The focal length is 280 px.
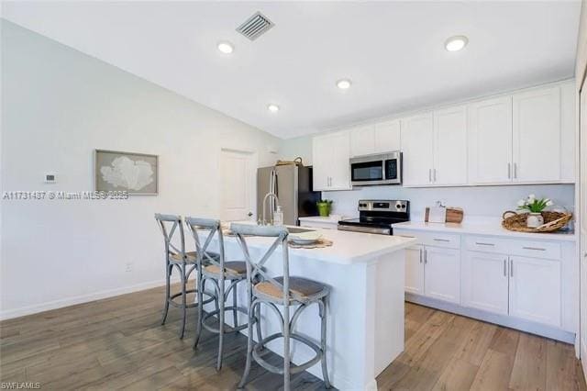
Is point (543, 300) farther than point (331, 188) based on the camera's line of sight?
No

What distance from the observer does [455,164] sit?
124 inches

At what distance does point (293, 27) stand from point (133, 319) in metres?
3.25

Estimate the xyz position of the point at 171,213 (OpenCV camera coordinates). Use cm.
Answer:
(-177, 26, 410)

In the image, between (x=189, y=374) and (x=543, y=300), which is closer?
(x=189, y=374)

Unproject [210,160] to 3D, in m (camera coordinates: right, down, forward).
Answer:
(-1.33, -0.57, 4.51)

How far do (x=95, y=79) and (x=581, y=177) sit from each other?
4.87 m

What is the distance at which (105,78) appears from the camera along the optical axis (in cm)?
352

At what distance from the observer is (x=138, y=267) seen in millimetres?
3803

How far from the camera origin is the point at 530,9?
200 centimetres

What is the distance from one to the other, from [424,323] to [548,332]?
99 centimetres

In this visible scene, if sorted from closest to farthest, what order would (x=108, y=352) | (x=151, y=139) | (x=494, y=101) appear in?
1. (x=108, y=352)
2. (x=494, y=101)
3. (x=151, y=139)

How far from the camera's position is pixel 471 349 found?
2.27 m

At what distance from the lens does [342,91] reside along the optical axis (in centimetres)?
346

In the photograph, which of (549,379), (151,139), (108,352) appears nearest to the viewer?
(549,379)

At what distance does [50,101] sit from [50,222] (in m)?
1.36

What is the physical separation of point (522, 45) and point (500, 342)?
8.16 feet

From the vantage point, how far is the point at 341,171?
425cm

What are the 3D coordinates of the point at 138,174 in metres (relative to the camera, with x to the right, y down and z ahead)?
(-2.08, -0.28, 3.76)

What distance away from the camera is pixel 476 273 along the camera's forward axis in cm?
275

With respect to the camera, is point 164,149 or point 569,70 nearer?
point 569,70

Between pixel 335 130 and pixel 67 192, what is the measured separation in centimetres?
371

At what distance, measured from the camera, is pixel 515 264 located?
8.32ft
